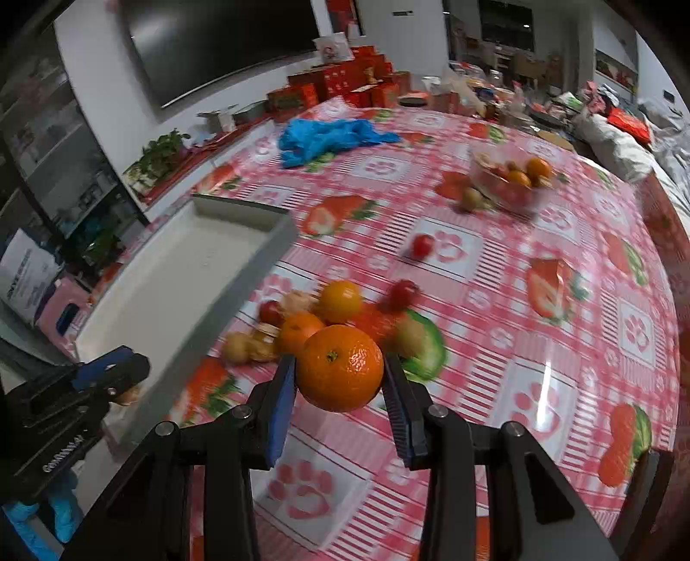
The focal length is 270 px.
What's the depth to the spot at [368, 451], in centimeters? 15.3 cm
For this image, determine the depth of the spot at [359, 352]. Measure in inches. 4.0 in
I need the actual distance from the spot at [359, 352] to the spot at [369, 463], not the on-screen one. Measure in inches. 3.9 in
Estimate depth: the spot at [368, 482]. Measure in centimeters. 14.1 cm
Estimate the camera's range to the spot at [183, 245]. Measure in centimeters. 32.3 cm
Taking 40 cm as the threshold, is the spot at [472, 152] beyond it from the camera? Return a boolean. False
